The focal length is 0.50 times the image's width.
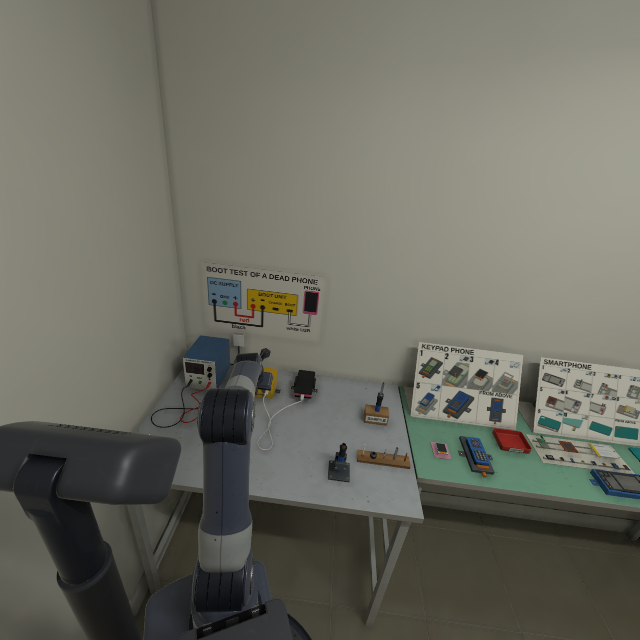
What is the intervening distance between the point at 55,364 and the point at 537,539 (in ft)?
7.520

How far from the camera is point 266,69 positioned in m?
1.036

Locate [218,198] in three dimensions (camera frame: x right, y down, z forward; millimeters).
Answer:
(-369, -442, 1225)

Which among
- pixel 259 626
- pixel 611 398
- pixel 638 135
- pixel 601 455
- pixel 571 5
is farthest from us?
pixel 611 398

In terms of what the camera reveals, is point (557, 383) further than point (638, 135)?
Yes

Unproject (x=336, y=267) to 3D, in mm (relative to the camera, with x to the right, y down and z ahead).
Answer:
(64, -204, 1310)

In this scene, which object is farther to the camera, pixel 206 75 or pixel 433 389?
pixel 433 389

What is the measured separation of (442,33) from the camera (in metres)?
0.964

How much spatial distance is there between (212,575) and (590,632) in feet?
5.879

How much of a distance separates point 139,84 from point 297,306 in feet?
2.851

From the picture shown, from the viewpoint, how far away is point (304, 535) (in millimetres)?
1684

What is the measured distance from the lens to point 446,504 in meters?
1.877

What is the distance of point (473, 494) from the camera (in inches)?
72.53

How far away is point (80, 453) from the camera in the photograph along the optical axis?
312 mm

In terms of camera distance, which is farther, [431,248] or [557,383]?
[557,383]

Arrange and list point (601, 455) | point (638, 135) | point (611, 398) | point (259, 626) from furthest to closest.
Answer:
point (611, 398) > point (601, 455) > point (638, 135) > point (259, 626)

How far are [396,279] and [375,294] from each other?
0.101 metres

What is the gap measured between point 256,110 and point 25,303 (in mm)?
854

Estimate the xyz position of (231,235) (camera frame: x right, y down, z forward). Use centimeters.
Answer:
(-33.8, -32.2, 128.5)

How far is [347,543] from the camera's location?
167.1 centimetres

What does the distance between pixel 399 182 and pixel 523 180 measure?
0.406 metres

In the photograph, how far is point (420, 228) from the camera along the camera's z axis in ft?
3.994

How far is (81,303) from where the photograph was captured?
85.9cm
